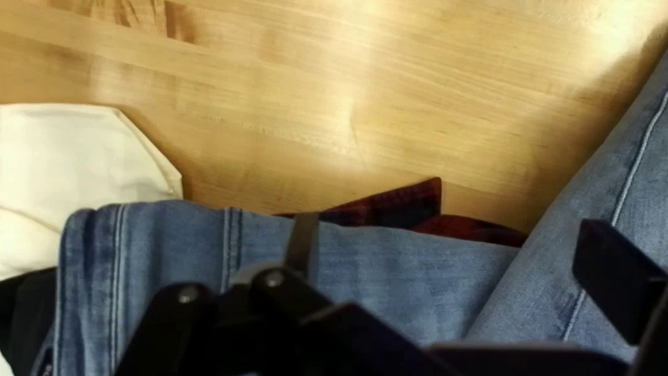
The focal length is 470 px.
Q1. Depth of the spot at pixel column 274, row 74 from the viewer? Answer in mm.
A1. 367

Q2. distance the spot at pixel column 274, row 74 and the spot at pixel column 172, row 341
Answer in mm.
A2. 298

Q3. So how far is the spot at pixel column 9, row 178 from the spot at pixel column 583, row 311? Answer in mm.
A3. 446

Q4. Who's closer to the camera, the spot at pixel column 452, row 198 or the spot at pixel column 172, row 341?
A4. spot at pixel column 172, row 341

